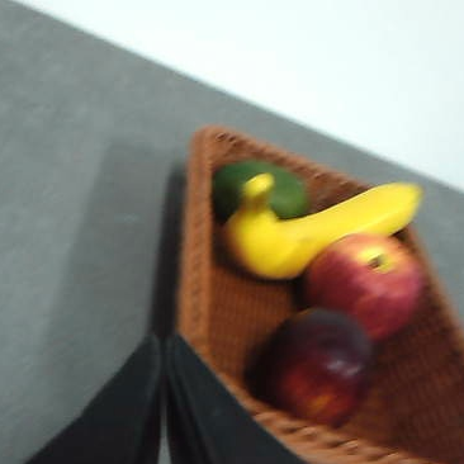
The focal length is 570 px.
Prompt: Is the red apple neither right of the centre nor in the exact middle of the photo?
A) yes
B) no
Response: B

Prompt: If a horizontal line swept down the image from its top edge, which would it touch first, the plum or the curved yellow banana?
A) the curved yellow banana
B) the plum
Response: A

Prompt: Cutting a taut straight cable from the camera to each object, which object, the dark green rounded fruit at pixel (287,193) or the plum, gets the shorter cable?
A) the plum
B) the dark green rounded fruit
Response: A

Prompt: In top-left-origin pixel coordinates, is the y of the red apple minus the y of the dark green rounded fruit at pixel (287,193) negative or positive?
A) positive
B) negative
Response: A

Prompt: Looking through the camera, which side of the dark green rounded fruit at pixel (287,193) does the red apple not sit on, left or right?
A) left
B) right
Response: A

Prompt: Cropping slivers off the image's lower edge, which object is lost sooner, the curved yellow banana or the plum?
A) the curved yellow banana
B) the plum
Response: B

